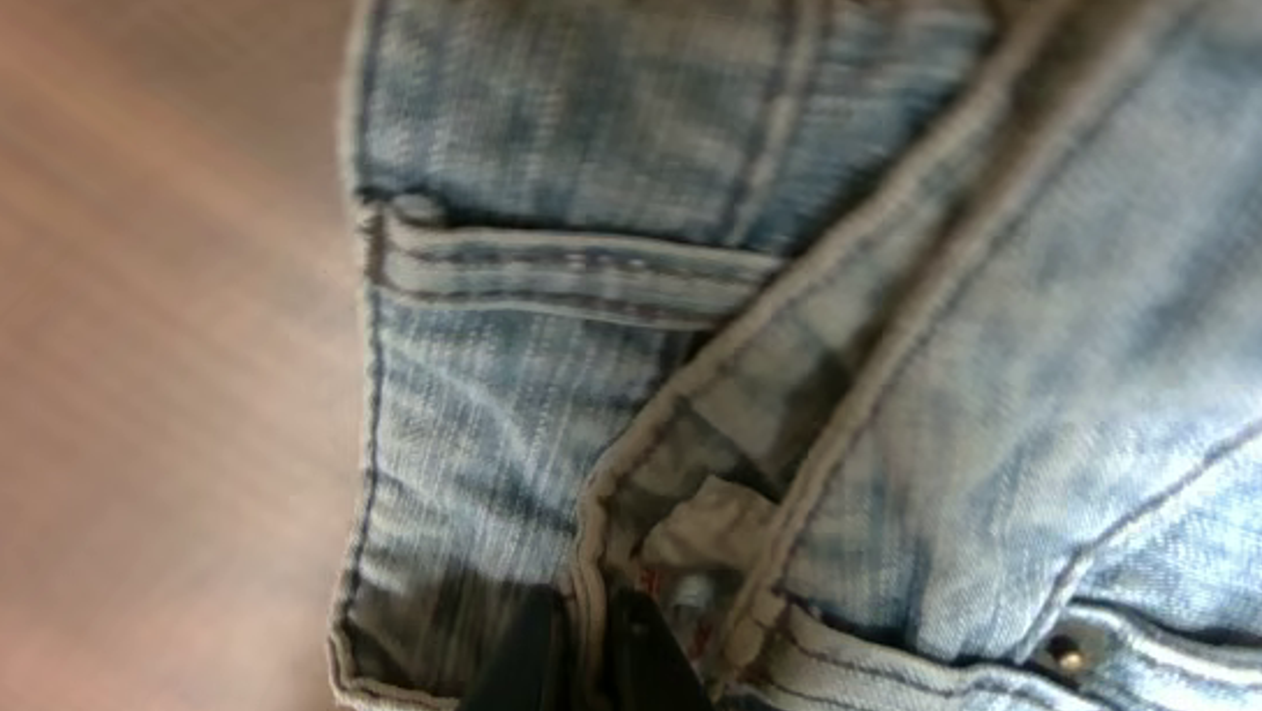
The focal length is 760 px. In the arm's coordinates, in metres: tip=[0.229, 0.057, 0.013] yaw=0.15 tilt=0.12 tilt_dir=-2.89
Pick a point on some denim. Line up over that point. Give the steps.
Denim: at (846, 272)
Where the gripper would land: (596, 534)
Error right in the image ≈ 0.030 m
Error up in the image ≈ 0.041 m
Image right, in the arm's axes = (cos(yaw), sin(yaw)) = (cos(0.15), sin(0.15)) = (0.989, 0.149)
Image up, in the arm's axes = (-sin(yaw), cos(yaw)) = (-0.149, 0.989)
Move = error right × image right + error up × image up = 0.030 × (0.989, 0.149) + 0.041 × (-0.149, 0.989) = (0.024, 0.045) m
New position = tip + move = (0.229, 0.057) + (0.024, 0.045) = (0.253, 0.102) m
Distance to move = √(0.024² + 0.045²) = 0.051 m
Lined up before moving (within 0.02 m)? 0.051 ≥ 0.02, so no
